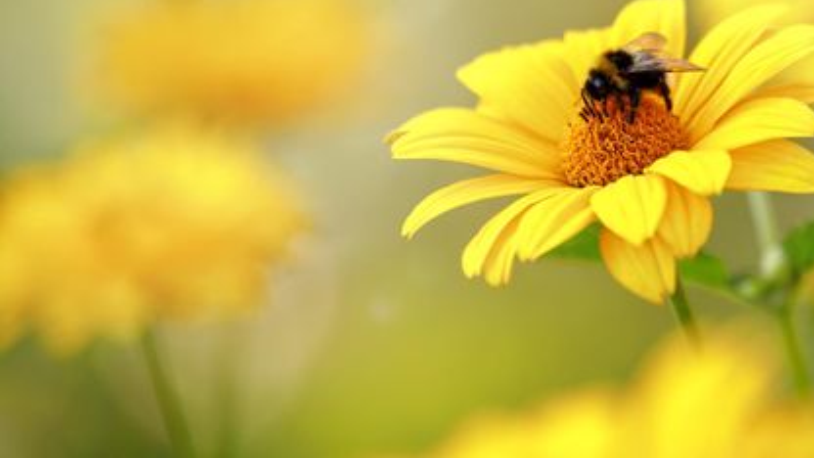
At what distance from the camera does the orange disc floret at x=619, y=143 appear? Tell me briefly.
It's about 0.359m away.
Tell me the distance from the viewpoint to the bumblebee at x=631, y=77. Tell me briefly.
The camera is 0.362m from the bumblebee at x=631, y=77.
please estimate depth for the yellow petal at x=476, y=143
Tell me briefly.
Maybe 0.354m.
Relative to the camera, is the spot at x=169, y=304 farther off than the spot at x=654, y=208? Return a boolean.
true
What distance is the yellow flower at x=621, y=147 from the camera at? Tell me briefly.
That's 0.360m.
